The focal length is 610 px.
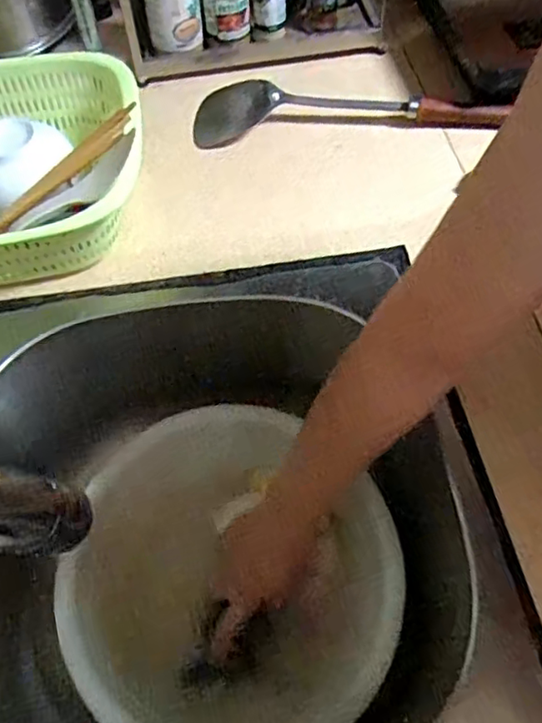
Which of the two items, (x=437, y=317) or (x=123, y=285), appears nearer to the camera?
(x=437, y=317)

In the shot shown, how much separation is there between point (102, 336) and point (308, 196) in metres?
0.25

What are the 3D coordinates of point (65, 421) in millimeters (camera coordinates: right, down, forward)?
(-201, 58, 589)

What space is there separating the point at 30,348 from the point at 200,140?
0.940ft

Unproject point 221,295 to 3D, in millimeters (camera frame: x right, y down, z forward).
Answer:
(-45, -60, 548)

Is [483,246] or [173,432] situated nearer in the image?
[483,246]

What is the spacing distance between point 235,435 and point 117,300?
18.0 cm

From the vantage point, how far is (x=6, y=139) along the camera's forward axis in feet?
1.74

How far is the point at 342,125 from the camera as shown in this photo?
63.9 cm

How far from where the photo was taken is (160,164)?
619 mm

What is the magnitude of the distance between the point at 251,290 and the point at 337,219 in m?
0.12

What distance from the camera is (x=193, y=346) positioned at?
0.61m

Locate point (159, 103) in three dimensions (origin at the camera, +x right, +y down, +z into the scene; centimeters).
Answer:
(-12.8, -29.7, 67.1)

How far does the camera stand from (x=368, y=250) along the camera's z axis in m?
0.56

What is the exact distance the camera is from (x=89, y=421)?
0.60 m

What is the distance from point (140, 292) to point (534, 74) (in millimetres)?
369

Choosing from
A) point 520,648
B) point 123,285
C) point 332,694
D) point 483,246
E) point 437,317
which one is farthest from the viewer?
point 123,285

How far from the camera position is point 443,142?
61.8 cm

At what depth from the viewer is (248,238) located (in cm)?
57.3

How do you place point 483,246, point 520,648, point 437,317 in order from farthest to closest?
point 520,648
point 437,317
point 483,246

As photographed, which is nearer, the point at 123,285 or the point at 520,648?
the point at 520,648

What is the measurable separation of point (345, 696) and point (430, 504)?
0.16 m

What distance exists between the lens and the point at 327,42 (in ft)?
2.24
